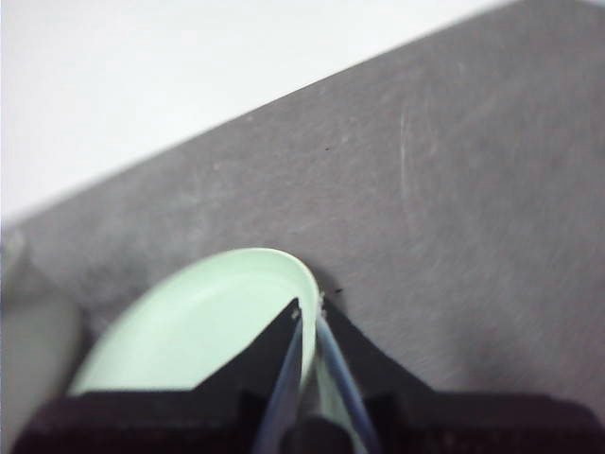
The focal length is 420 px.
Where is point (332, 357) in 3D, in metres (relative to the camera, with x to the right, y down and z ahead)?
(0.005, 0.029, 0.094)

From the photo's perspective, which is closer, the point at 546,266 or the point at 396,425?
the point at 396,425

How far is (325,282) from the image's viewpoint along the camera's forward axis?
0.329 metres

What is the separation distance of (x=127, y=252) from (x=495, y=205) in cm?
42.5

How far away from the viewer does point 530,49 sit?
49.0 centimetres

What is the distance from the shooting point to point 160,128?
2.599 ft

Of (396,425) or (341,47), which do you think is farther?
(341,47)

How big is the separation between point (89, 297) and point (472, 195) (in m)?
0.414

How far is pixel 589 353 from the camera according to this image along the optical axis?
0.680 feet

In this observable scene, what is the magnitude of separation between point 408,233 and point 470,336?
0.107m

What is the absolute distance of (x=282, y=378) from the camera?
0.085m

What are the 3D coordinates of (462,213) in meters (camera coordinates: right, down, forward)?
(0.115, -0.009, 0.322)

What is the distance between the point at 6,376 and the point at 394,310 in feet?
0.891

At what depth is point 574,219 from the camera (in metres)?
0.273

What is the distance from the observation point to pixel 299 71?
2.436ft

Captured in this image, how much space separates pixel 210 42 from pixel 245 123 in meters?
0.141

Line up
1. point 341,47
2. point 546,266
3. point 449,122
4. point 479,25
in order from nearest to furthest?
point 546,266, point 449,122, point 479,25, point 341,47

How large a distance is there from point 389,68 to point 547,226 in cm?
43.7

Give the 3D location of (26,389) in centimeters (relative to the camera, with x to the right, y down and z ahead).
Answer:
(-20.4, 11.8, 30.7)

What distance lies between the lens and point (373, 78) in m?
0.636

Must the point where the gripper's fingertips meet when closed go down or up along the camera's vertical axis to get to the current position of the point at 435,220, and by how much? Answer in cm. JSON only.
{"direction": "up", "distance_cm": 3.0}

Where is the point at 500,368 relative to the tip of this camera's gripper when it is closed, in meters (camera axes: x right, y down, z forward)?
(0.098, 0.048, 0.087)

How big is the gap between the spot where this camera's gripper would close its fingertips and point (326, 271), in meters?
0.205

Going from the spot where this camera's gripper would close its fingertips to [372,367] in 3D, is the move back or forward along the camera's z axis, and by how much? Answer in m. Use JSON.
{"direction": "back", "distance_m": 0.046}

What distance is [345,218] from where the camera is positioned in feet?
1.258

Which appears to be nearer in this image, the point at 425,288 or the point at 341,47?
the point at 425,288

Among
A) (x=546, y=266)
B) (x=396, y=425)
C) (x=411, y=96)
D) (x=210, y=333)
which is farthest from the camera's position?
(x=411, y=96)
